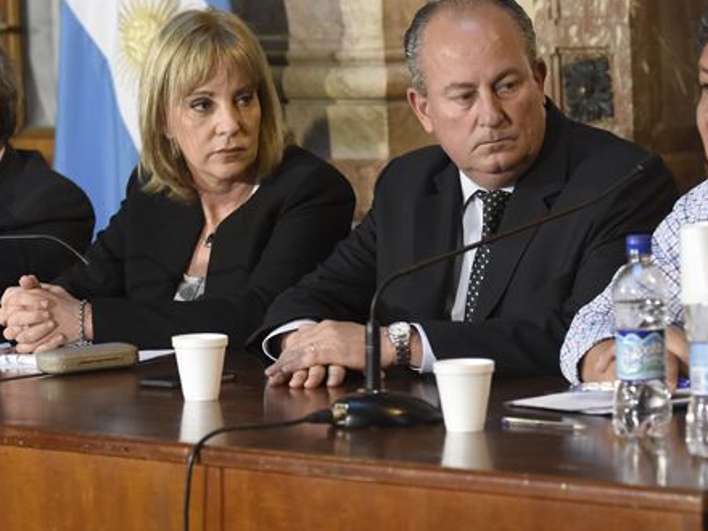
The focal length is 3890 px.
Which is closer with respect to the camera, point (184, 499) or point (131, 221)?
point (184, 499)

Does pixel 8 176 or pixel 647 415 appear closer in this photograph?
pixel 647 415

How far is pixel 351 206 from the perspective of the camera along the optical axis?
8.15 m

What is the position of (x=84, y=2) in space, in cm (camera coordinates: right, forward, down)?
(-79, 1137, -77)

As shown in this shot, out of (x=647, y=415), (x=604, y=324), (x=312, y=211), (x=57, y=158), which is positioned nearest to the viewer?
(x=647, y=415)

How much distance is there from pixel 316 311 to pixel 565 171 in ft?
1.80

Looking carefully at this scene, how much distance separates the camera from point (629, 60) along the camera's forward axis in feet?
31.7

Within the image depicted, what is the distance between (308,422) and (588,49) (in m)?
4.47

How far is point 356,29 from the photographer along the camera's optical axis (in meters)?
10.8

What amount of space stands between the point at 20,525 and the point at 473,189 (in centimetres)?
174

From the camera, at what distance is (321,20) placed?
10.9 metres

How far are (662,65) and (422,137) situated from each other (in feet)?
3.51

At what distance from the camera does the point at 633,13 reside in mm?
9648

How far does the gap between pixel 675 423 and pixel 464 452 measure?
413mm

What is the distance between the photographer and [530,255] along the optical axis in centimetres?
683

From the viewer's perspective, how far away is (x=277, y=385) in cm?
632

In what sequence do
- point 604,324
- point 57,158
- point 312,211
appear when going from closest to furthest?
point 604,324 < point 312,211 < point 57,158

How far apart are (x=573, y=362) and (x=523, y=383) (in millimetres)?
150

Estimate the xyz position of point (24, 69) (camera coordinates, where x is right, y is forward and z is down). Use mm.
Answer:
(-1166, 13782, -693)

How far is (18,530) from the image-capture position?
18.5 ft

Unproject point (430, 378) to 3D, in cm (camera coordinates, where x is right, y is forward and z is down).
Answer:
(12, 633, 18)

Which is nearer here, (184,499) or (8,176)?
(184,499)

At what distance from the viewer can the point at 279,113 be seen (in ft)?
26.5
